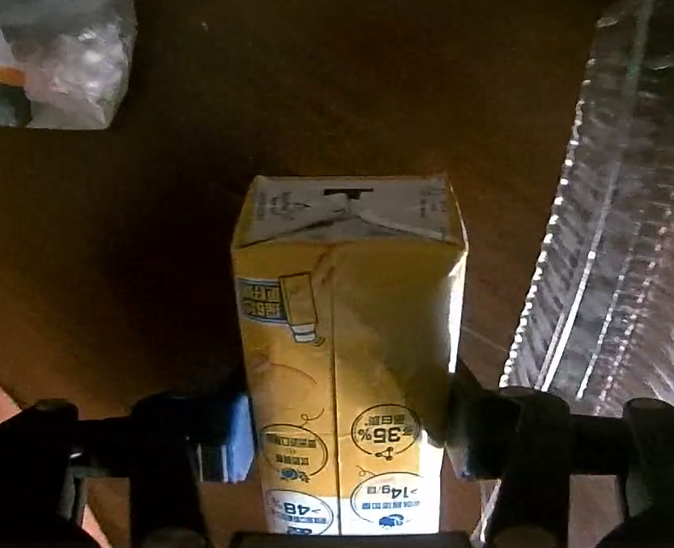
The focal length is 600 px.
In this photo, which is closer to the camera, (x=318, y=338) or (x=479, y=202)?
(x=318, y=338)

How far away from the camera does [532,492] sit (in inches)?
2.82

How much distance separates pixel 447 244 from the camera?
0.327 feet

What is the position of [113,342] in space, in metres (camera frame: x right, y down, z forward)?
(-0.075, 0.024, 0.192)

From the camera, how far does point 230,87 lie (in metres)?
0.155

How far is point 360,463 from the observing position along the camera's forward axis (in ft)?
0.386

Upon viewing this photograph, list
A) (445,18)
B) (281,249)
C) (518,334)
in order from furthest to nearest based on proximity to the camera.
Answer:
(518,334)
(445,18)
(281,249)

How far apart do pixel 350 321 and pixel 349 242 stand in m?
0.014

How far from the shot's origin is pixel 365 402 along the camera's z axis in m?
0.112

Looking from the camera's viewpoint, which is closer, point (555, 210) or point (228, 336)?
point (555, 210)

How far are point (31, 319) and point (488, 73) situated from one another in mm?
167

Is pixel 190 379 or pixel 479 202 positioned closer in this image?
pixel 479 202

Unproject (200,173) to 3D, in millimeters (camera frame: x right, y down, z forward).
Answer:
(-39, -28, 166)

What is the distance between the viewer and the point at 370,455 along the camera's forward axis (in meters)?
0.117

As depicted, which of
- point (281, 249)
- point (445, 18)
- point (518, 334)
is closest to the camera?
point (281, 249)

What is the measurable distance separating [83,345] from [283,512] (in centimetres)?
10.6

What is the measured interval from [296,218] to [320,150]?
2.33 inches

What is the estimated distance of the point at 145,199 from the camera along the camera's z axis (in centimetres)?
17.0

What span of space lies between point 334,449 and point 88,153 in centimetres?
11.3

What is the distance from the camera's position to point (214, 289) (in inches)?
7.14

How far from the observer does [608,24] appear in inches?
5.41

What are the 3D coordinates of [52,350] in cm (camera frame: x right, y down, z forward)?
(-10.0, 2.9, 19.6)

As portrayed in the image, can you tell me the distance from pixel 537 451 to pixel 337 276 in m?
0.043
